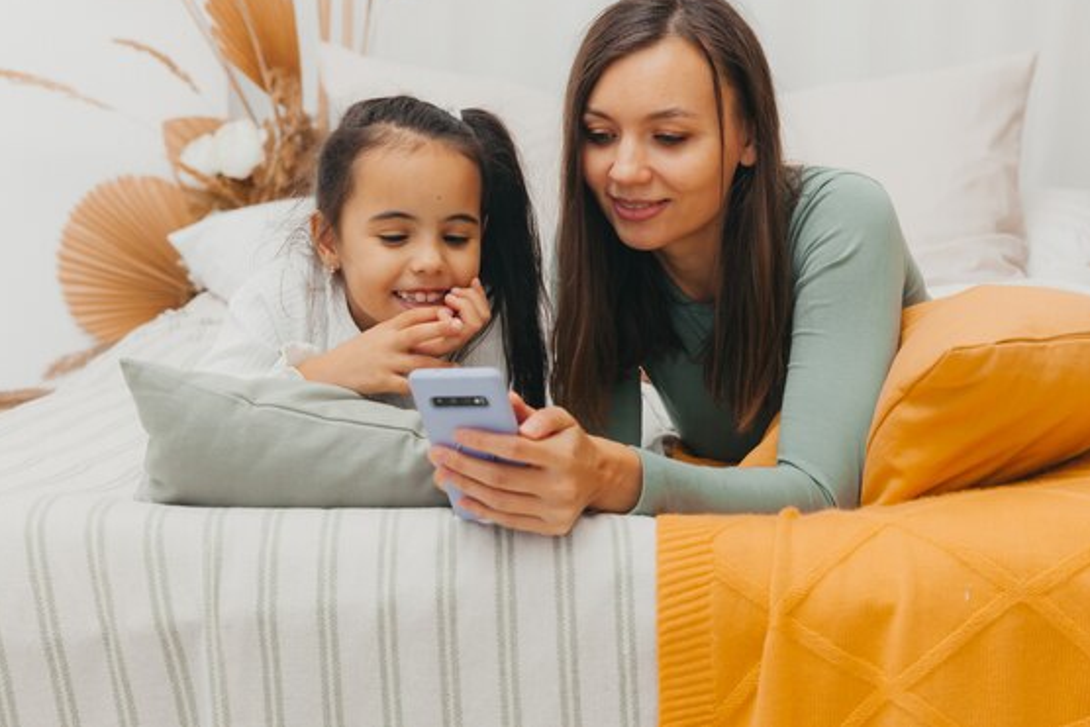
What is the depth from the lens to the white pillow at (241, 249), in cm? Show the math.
Opposite edges: (185, 268), (313, 203)
Physical span parallel to the image plane ~ 26.1 cm
Span in the image = sqrt((313 - 185)**2 + (268 - 203)**2) = 144 px
Focal length ~ 1210 px
Distance = focal length * physical span / span in the image = 1210 * 26.1 / 144 = 219.3 cm
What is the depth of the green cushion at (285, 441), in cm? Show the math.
Opposite edges: (143, 430), (428, 447)
Physical span parallel to the image plane ~ 24.4 cm
Span in the image = sqrt((428 - 143)**2 + (447 - 430)**2) = 286 px
Distance = focal length * physical span / span in the image = 1210 * 24.4 / 286 = 103.2 cm
